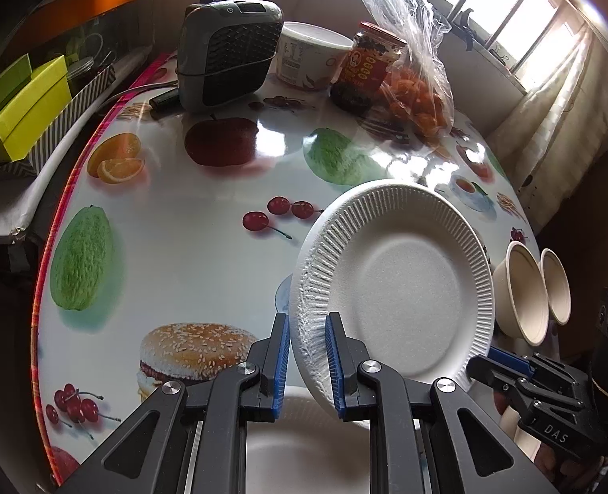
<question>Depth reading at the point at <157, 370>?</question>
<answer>12.8 cm.</answer>
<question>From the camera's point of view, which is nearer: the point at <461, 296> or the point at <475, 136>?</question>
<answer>The point at <461, 296>.</answer>
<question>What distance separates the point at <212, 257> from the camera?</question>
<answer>17.2 cm.</answer>
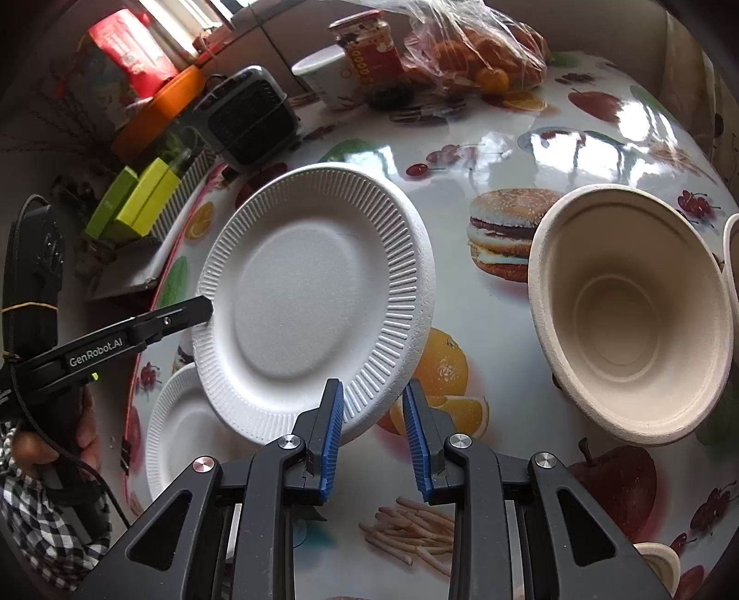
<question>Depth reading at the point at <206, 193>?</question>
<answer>38.4 cm.</answer>
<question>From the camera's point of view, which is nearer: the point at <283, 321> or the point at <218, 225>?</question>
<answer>The point at <283, 321>.</answer>
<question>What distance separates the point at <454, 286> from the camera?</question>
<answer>17.2 cm.</answer>
